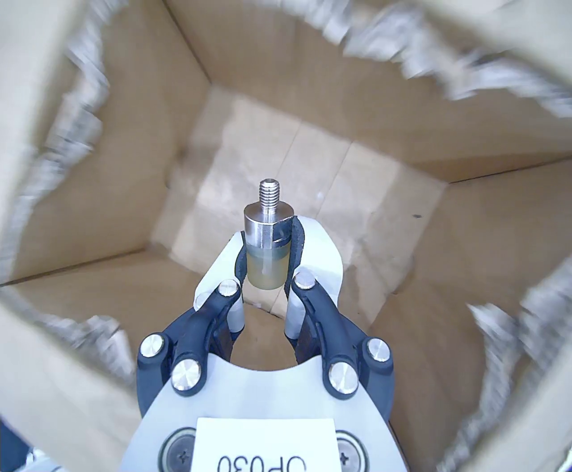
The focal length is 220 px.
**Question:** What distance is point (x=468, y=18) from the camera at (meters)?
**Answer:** ~0.209 meters

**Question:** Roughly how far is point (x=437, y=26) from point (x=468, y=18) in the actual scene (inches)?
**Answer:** ~1.7 inches

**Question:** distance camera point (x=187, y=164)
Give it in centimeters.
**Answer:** ~66.2 centimeters

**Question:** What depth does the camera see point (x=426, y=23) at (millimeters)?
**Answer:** ~217 millimeters

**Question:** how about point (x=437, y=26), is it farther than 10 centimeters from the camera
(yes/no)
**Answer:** yes

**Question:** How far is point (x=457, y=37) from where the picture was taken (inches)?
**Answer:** ~8.4 inches

